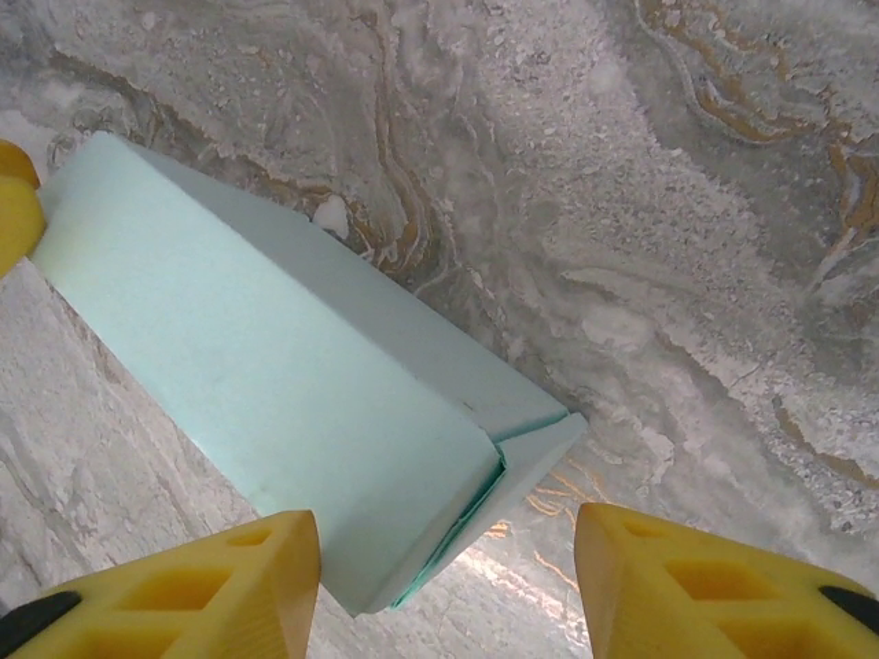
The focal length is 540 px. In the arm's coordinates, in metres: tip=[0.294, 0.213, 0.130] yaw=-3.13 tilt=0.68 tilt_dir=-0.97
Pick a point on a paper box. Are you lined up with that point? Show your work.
Paper box: pixel (344, 404)
Going straight down, the gripper lands at: (462, 524)
Gap right in the picture ≈ -0.027 m
Gap up in the picture ≈ 0.022 m
Picture right, in the arm's axes = (cos(yaw), sin(yaw)) = (cos(-3.13), sin(-3.13)) = (-1.000, -0.012)
Picture up, in the arm's axes = (-sin(yaw), cos(yaw)) = (0.012, -1.000)
Move = gap right · picture right + gap up · picture up = -0.027 · (-1.000, -0.012) + 0.022 · (0.012, -1.000) = (0.027, -0.022) m
New position = tip + move = (0.294, 0.213) + (0.027, -0.022) = (0.321, 0.191) m
Distance to move = √(0.027² + (-0.022)²) = 0.035 m
Lined up (within 0.02 m)? 0.035 ≥ 0.02, so no
